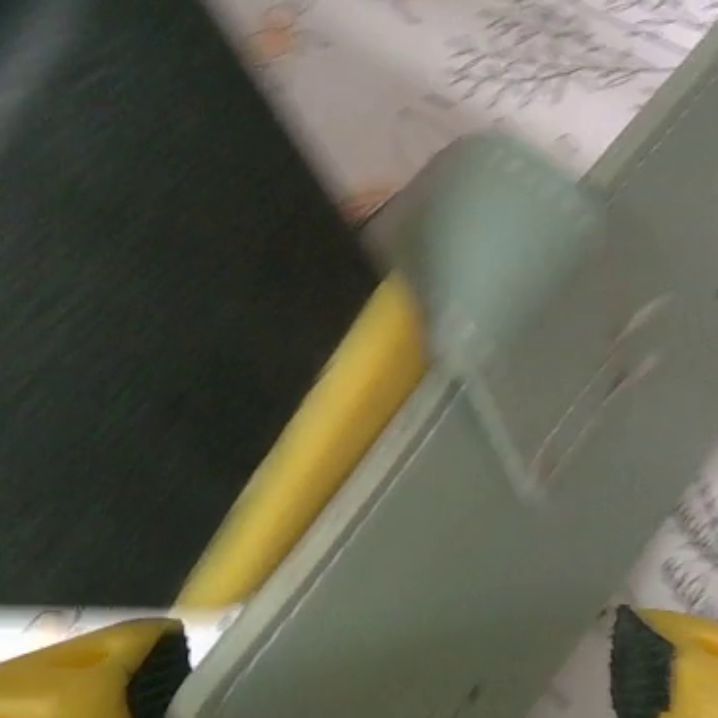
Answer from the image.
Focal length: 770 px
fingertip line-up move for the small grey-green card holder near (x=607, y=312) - right 25 millimetres, up 38 millimetres
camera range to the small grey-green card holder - 92 millimetres
